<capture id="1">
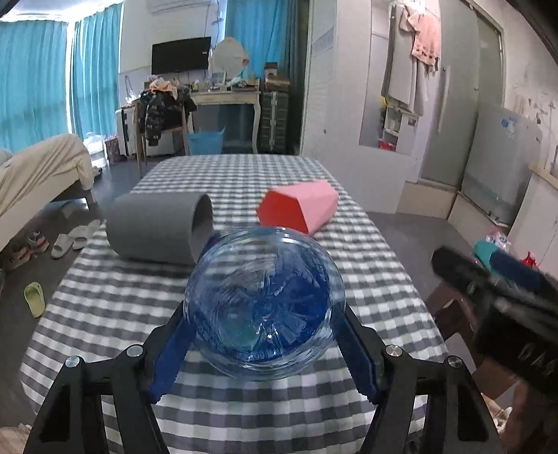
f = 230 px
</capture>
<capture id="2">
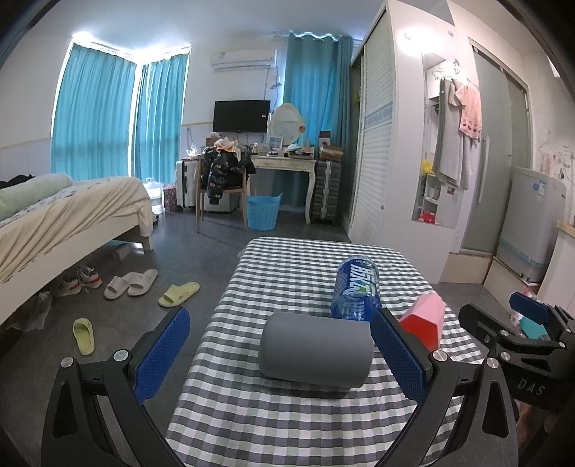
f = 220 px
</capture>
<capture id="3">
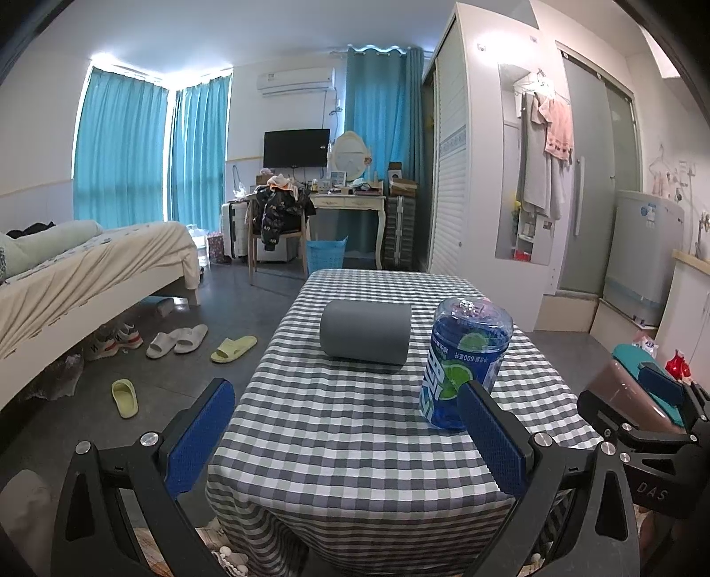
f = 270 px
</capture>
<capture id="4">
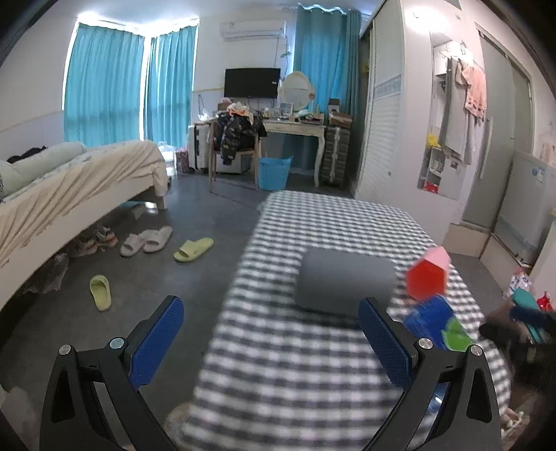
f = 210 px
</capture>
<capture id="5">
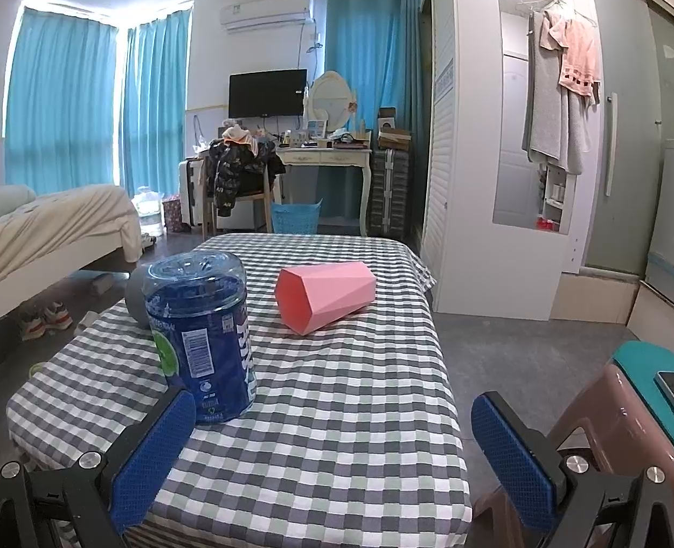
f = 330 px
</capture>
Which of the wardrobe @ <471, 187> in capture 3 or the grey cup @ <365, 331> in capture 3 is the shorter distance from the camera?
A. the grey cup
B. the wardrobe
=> A
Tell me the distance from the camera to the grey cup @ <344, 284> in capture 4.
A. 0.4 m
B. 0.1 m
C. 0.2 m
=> C
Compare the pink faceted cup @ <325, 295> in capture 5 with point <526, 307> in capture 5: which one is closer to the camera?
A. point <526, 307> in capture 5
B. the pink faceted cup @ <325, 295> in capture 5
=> B
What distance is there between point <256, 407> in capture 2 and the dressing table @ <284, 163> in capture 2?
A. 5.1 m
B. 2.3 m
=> B
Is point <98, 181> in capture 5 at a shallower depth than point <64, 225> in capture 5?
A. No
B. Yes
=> A
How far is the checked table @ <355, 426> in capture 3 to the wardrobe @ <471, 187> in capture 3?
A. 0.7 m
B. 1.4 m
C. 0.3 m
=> B
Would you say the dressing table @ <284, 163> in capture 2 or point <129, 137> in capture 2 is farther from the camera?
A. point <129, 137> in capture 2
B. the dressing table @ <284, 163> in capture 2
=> A
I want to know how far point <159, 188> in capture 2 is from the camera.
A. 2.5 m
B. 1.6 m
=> A
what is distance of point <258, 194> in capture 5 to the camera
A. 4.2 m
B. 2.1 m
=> B
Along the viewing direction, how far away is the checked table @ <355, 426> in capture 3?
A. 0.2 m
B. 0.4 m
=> A
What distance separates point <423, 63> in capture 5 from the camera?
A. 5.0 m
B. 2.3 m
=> B
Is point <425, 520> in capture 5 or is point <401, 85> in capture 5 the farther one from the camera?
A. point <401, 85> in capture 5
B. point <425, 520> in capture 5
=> A
